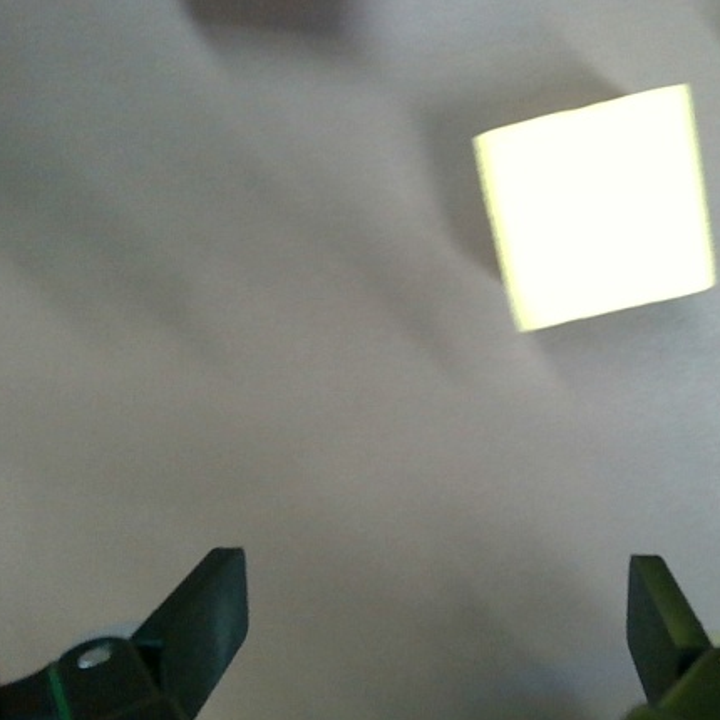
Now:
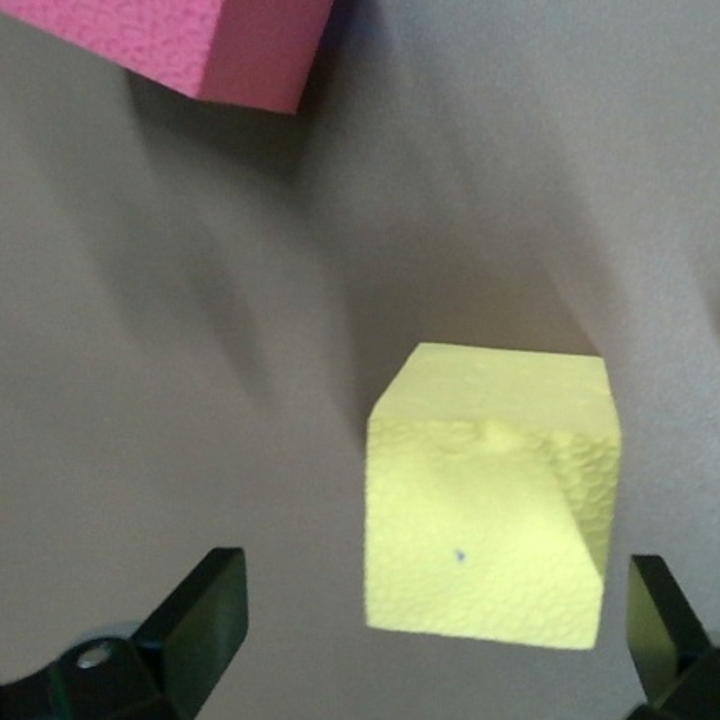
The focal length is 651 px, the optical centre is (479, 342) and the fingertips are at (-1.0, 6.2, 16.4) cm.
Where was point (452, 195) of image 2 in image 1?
[480, 4]
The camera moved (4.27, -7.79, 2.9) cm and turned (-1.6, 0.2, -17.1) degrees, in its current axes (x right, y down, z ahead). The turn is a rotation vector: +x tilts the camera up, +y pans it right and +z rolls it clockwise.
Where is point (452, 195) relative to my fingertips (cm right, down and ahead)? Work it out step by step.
Same point in image 1: (480, 4)
Lens distortion: small
Without the rotation = (480, 4) rotated by (1.6, -0.2, 17.1) degrees = (581, -4)
Disparity in y = -4 - 195 = -199 px
Pixels from centre = -4 - 342 = -346 px
Depth = (focal length * move down - pixels from centre * move ahead) / disparity = (651 * (-7.79) - (-346) * 2.9) / (-199) = (-5071.29 - (-1003.4)) / (-199) = -4067.89 / (-199) = 20.4 cm
Right of the camera = (x - centre x) * depth / focal length = (452 - 479) * 20.4 / 651 = -0.8 cm
Down from the camera = (y - centre y) * depth / focal length = (195 - 342) * 20.4 / 651 = -4.6 cm
Offset = (right, down, depth) - fingertips = (-0.8, -4.6, 20.4) - (-1.0, 6.2, 16.4) = (0.2, -10.8, 4.0) cm
Between the fingers? no
